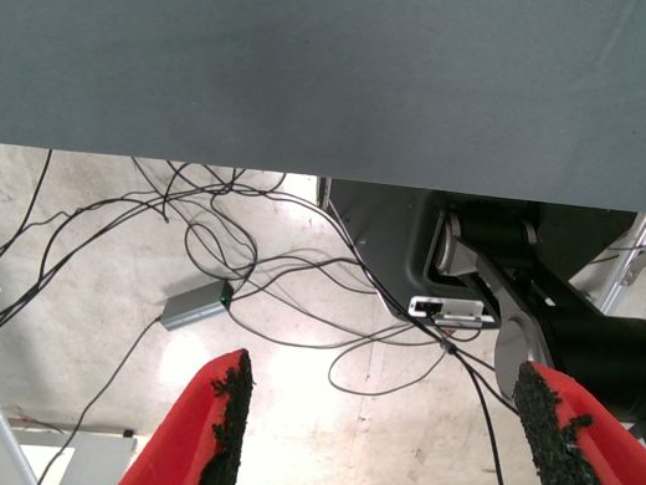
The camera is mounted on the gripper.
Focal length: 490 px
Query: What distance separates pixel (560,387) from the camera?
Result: approximately 81 mm
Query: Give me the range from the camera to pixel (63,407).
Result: approximately 1822 mm
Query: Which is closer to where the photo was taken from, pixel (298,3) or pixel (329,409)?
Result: pixel (298,3)
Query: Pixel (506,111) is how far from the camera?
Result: approximately 219 mm
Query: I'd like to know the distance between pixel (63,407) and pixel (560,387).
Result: approximately 2103 mm
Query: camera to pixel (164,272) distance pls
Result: approximately 1426 mm
